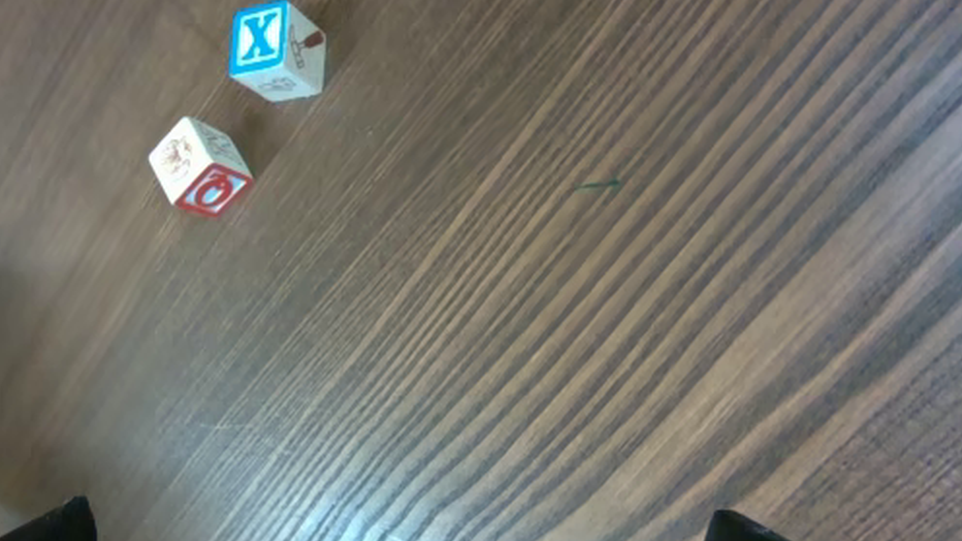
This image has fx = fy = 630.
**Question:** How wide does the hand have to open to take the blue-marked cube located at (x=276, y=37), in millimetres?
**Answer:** 40 mm

